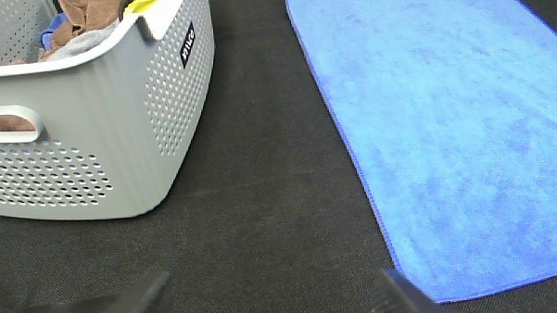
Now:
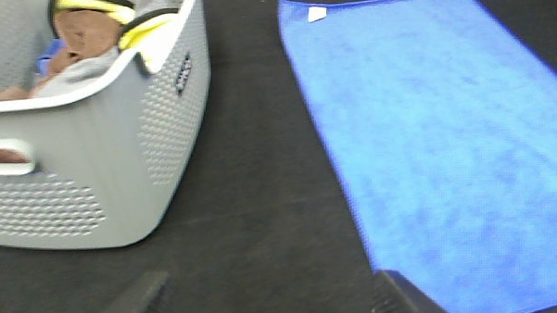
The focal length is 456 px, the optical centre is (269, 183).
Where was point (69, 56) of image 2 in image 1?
[71, 29]
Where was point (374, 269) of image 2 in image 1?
[385, 238]
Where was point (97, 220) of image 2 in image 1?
[105, 190]
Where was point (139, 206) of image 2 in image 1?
[147, 177]
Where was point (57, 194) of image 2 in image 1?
[64, 163]
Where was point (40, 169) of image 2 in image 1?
[45, 137]
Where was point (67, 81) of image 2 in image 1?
[70, 53]
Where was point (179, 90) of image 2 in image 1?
[183, 60]
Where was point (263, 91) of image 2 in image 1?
[269, 64]
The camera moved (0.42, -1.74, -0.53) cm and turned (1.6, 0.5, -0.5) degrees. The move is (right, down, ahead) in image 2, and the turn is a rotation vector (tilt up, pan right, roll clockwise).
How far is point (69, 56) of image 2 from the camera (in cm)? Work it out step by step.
Match in image 1: (71, 29)
Lens distortion: small
Without the rotation = (71, 29) rotated by (-1.6, -0.5, 0.5) degrees = (69, 41)
Shift in y = 41 - 56 = -15 px
Pixels from centre = 41 - 183 = -142 px
Depth = (focal length × move down - pixels from centre × move ahead) / shift = (456 × (-1.74) - (-142) × (-0.53)) / (-15) = (-793.44 - 75.26) / (-15) = -868.7 / (-15) = 57.9 cm
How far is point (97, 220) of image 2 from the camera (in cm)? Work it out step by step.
Match in image 1: (105, 190)
Lens distortion: small
Without the rotation = (105, 190) rotated by (-1.6, -0.5, 0.5) degrees = (100, 201)
Shift in y = 201 - 220 = -19 px
Pixels from centre = 201 - 183 = 18 px
Depth = (focal length × move down - pixels from centre × move ahead) / shift = (456 × (-1.74) - 18 × (-0.53)) / (-19) = (-793.44 - (-9.54)) / (-19) = -783.9 / (-19) = 41.3 cm
